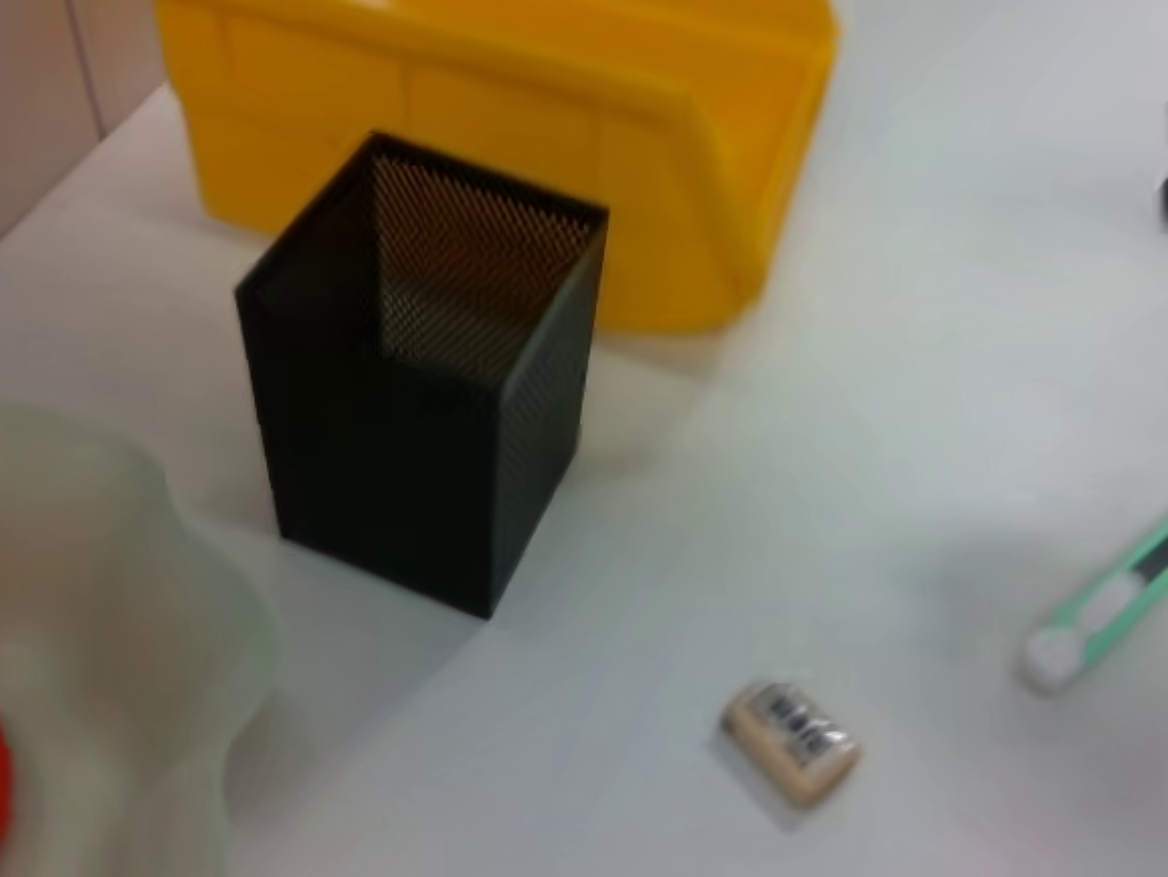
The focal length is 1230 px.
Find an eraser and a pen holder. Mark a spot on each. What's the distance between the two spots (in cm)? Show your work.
Eraser: at (791, 740), depth ≈ 33.7 cm
Pen holder: at (433, 393), depth ≈ 29.4 cm
Difference across the image ≈ 13.3 cm
Depth difference = 33.7 - 29.4 = 4.3 cm
Total distance = sqrt(difference across the image^2 + depth difference^2) = sqrt(13.3^2 + 4.3^2) = 14.0 cm
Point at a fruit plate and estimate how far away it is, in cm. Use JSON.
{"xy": [89, 593], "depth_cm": 33.9}
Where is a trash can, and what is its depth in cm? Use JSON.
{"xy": [514, 89], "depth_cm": 36.7}
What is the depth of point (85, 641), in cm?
34.1
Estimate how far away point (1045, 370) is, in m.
0.446
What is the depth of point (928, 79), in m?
0.556
